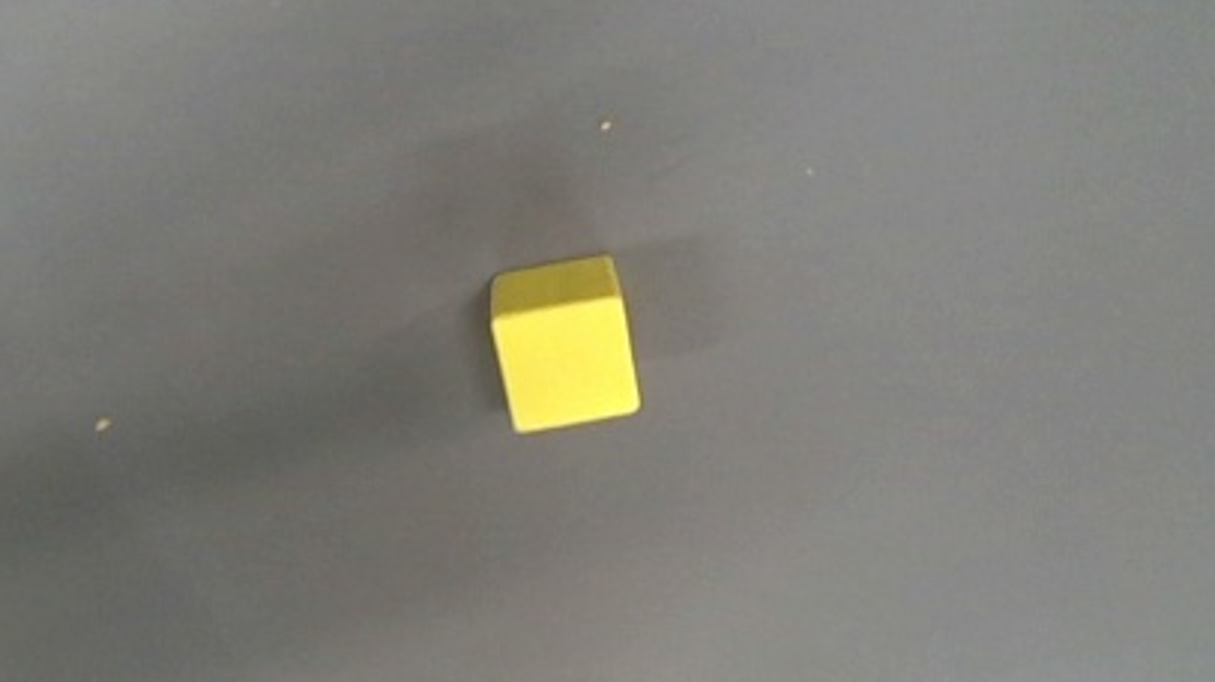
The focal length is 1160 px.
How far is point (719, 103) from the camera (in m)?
0.44
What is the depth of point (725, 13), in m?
0.43
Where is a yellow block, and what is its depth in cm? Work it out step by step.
Location: (564, 339)
Edge pixels: (549, 267), (578, 423)
Span in pixels = √((578 - 549)² + (423 - 267)²) = 159 px
Real span ≈ 6.3 cm
Distance = focal length · real span / span in pixels = 1160 · 6.3 / 159 = 46.0 cm
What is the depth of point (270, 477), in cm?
51.7
